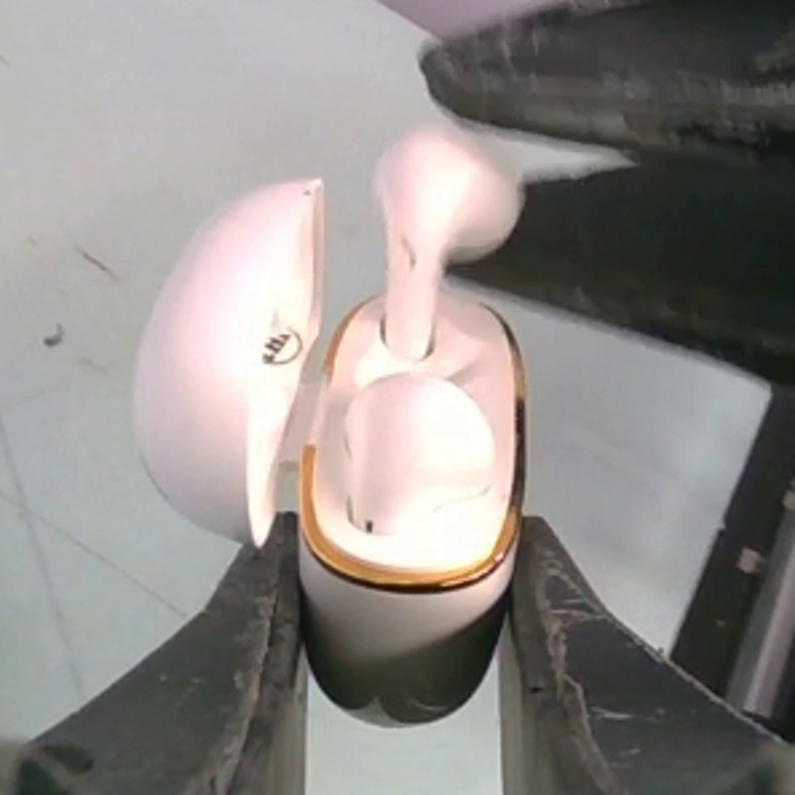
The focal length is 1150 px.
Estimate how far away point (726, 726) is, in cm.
8.3
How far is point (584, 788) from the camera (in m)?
0.070
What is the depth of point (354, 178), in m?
0.559
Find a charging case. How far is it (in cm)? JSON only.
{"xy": [402, 432], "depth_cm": 11.0}
